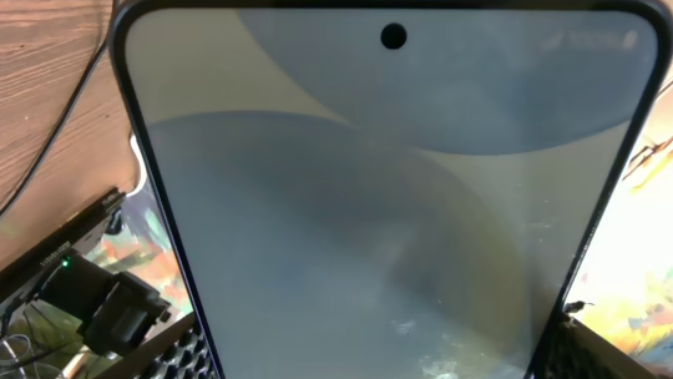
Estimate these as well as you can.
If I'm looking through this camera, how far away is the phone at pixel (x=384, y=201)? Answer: 6.9 cm
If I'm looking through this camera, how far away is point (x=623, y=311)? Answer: 110.9 cm
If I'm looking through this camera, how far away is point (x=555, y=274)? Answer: 7.4 cm
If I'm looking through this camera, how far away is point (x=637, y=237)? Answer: 98.6 cm
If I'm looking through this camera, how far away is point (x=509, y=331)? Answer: 8.3 cm
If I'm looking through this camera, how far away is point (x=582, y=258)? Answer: 7.2 cm
